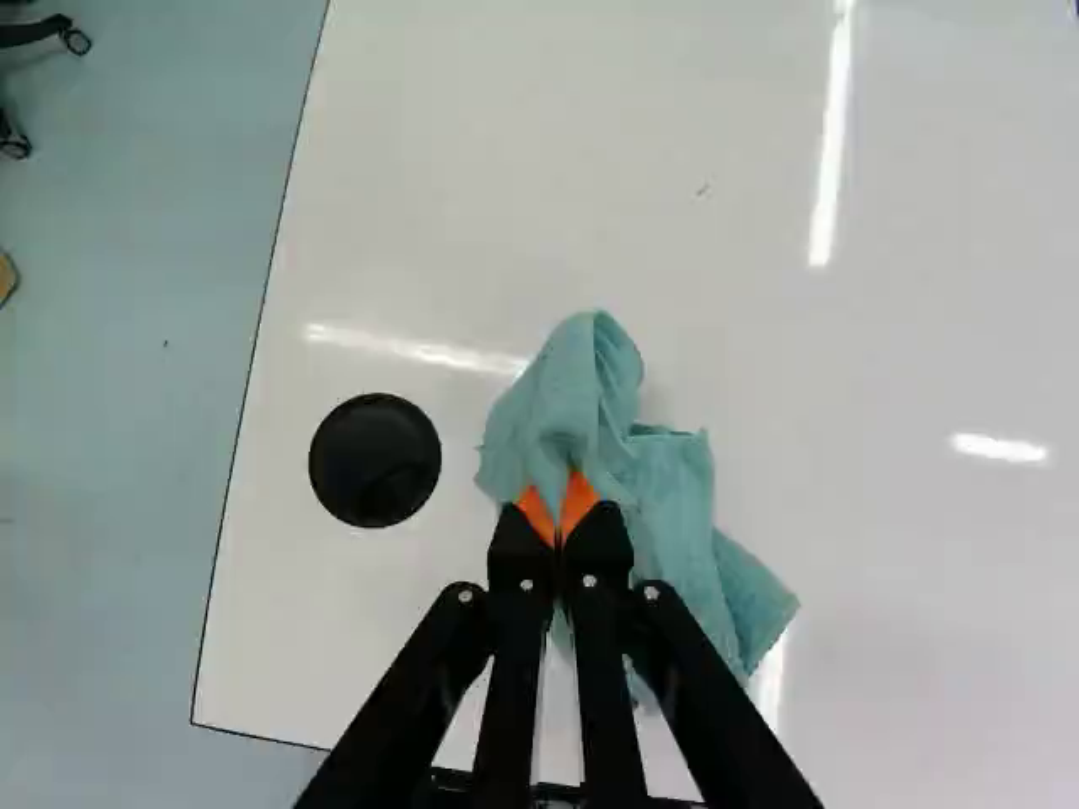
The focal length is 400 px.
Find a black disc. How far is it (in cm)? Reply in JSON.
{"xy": [375, 460], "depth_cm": 25.8}
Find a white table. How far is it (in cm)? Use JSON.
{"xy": [506, 169], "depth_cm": 28.0}
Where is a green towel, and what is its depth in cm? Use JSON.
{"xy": [675, 489], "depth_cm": 22.0}
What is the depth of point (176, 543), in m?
1.033
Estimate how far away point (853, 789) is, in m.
0.245
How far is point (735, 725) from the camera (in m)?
0.088
